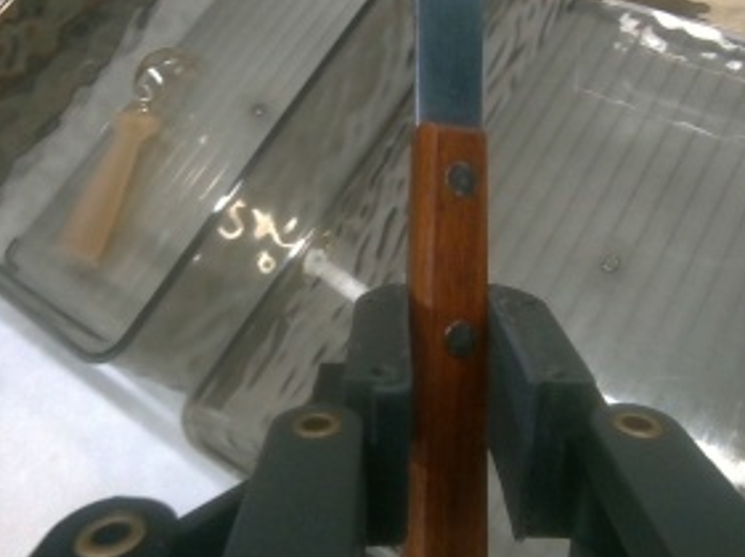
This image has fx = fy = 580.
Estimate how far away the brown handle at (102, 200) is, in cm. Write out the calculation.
Physical size ≈ 7.9 cm
Opposite edges: (76, 255), (145, 111)
Size in the image = sqrt((145 - 76)^2 + (255 - 111)^2) = 160 px
Depth = focal length * physical size / size in the image = 580 * 7.9 / 160 = 28.6 cm
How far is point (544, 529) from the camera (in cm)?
7.1
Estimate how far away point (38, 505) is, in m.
0.235
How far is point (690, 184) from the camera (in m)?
0.234
